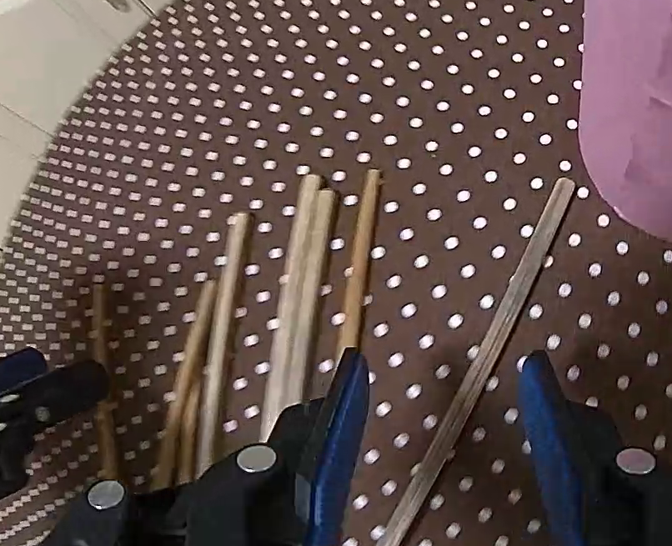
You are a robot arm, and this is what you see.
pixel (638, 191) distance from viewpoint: 4.8 in.
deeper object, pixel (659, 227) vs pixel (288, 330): Pixel (288, 330).
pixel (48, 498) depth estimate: 8.6 in.
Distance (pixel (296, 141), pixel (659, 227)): 5.4 in.
